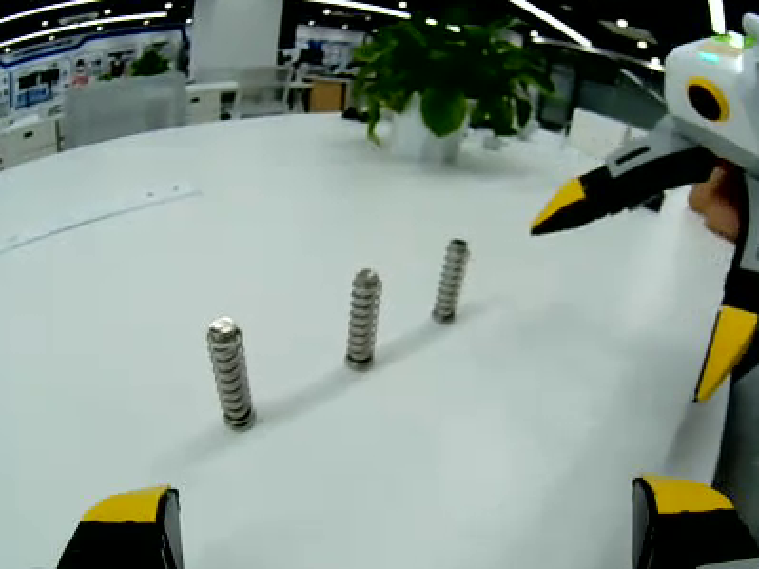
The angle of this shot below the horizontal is 30°.
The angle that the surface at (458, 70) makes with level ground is 75°.
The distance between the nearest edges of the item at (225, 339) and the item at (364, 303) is 6.6 cm.
